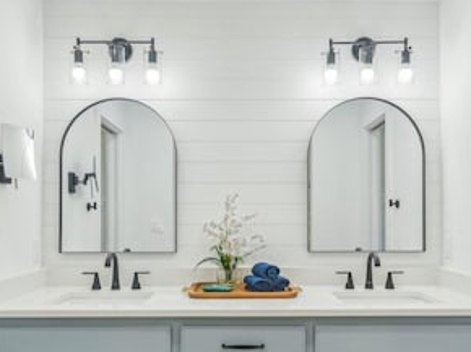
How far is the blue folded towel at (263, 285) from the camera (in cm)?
266.6
